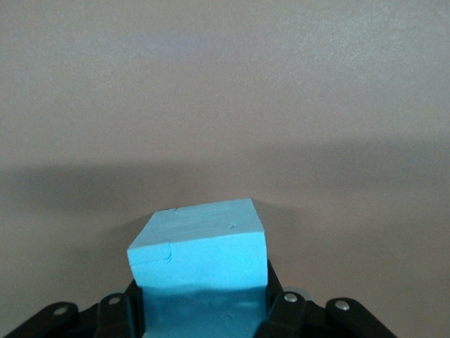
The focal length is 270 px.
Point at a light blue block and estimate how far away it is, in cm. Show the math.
Location: (197, 257)
Opposite edges: (138, 283), (267, 265)
Span in pixels = √((267 − 138)² + (283 − 265)²) = 130 px
Real span ≈ 6.0 cm
Distance = focal length × real span ÷ span in pixels = 270 × 6.0 ÷ 130 = 12.5 cm
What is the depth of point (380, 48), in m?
0.155
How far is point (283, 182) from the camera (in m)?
0.172
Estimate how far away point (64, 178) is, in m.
0.174
